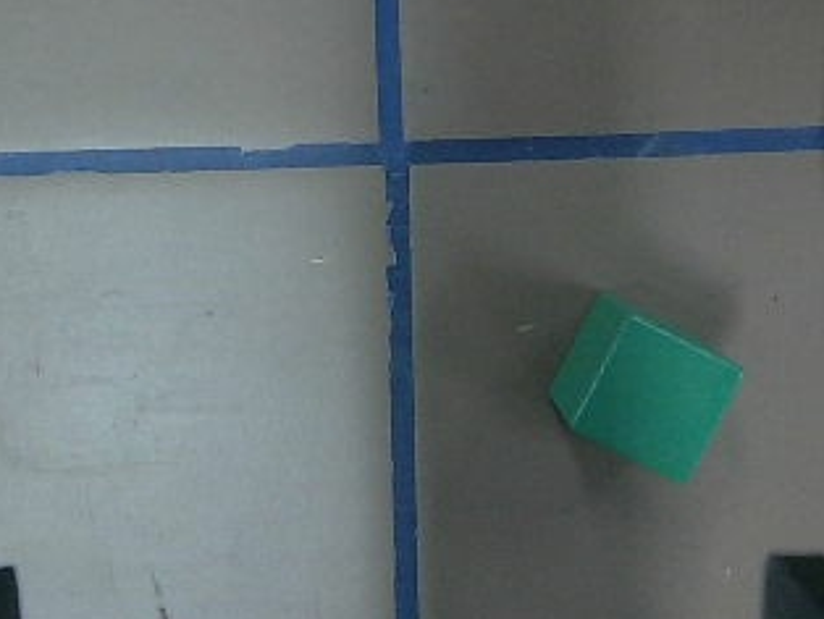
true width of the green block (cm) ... 6.2
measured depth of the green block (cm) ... 45.2
